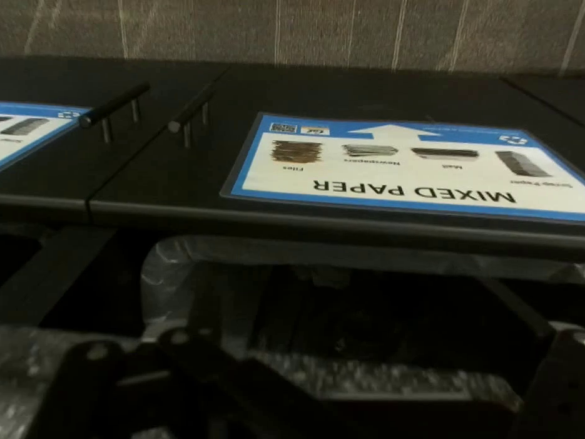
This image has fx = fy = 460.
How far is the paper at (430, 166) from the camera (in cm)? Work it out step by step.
True size: about 28.2 cm
Edge pixels: (245, 154), (583, 177)
Apparent size = sqrt((583 - 245)^2 + (177 - 154)^2) = 339 px
Distance from the camera = focal length * true size / apparent size = 460 * 28.2 / 339 = 38.3 cm
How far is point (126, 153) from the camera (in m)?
0.40
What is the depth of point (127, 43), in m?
0.94
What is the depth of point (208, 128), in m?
0.47
